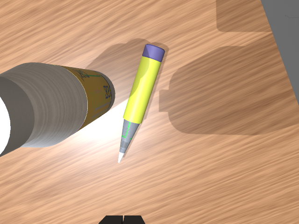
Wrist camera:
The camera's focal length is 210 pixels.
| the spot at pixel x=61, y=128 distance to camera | 9.7 centimeters |
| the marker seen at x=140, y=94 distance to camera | 17.5 centimeters |
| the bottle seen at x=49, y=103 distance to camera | 8.7 centimeters |
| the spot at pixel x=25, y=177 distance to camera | 21.1 centimeters |
